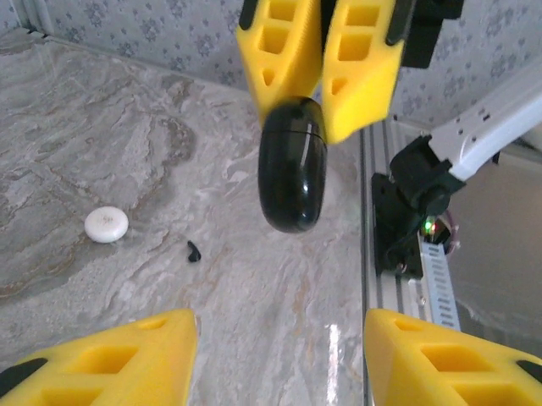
In this picture, how far from the camera is the white disc at column 107, row 223?
[A] 0.786 meters [B] 0.405 meters [C] 0.209 meters [D] 1.525 meters
Answer: B
What's the additional depth of pixel column 465, row 271 compared with pixel column 35, row 206?
[A] 0.172 meters [B] 0.023 meters [C] 0.088 meters [D] 0.045 meters
Answer: C
Please tell me the depth of pixel column 146, row 315 as seen from the camera.
[A] 1.543 meters [B] 0.755 meters [C] 3.153 meters [D] 0.370 meters
Answer: D
Please compute the straight-line distance between the white disc at column 107, row 223 and the glossy black charging case at column 292, row 173.
[A] 0.241 meters [B] 0.372 meters
Answer: B
What's the spatial distance between pixel column 146, row 315 and pixel column 465, row 271?
[A] 0.287 meters [B] 0.459 meters
Answer: B
How far is pixel column 219, row 31 from me, looking through this camera?
[A] 0.667 meters [B] 0.977 meters [C] 1.431 meters [D] 0.456 meters
Answer: A
If I'm looking through this camera, how far away is the glossy black charging case at column 292, row 173?
[A] 0.256 meters [B] 0.160 meters [C] 0.408 meters [D] 0.100 meters
Answer: D
does pixel column 222, row 235 sit closer to the lens than pixel column 212, row 35 does
[A] No [B] Yes
Answer: B
